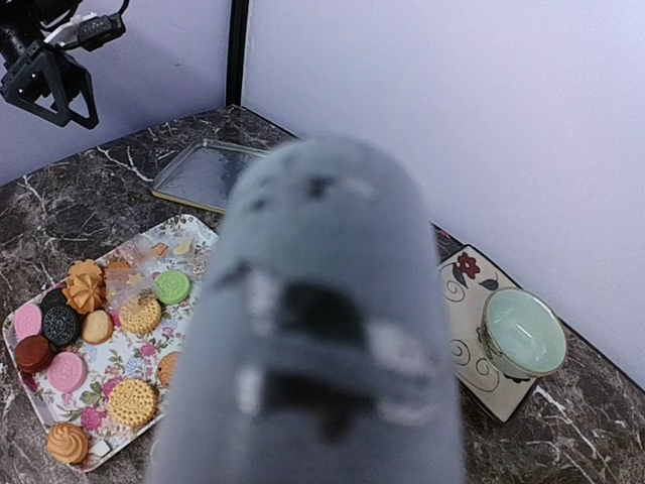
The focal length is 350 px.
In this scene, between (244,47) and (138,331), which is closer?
(138,331)

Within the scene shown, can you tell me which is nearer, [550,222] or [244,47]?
[550,222]

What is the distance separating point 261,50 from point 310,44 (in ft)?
0.514

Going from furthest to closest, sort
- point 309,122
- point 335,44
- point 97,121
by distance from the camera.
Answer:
point 309,122 > point 335,44 > point 97,121

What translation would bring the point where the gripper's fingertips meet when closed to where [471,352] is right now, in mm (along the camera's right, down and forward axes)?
(187, 78, 274)

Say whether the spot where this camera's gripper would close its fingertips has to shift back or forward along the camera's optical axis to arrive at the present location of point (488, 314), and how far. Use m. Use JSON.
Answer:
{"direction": "forward", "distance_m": 0.250}

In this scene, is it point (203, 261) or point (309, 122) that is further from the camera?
point (309, 122)

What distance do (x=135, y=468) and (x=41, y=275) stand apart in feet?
1.333

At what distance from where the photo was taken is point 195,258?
413mm

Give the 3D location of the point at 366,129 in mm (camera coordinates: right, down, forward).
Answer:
(96, -206, 600)

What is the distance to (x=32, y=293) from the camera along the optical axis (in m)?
0.329

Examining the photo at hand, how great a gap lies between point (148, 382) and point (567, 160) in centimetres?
57.3

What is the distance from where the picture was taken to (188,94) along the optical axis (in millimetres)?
724

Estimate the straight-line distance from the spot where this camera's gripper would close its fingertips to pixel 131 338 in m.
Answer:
0.301

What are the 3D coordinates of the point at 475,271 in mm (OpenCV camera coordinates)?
(238, 42, 470)

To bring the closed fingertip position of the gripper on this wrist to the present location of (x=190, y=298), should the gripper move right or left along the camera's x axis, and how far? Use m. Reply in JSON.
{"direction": "left", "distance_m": 0.138}

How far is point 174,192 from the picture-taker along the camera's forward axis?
1.653ft

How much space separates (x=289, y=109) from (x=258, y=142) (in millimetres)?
122

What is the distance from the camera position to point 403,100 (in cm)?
52.3

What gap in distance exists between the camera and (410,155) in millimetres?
559

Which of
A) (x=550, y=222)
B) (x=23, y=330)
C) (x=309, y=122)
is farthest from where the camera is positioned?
(x=309, y=122)

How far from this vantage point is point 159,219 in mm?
462

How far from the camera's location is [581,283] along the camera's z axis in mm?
419

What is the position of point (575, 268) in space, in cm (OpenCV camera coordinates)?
(39.8, 3.9, 41.8)

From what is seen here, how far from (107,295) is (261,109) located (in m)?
0.588

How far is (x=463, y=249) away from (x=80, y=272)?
1.718ft

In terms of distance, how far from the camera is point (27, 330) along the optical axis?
281mm
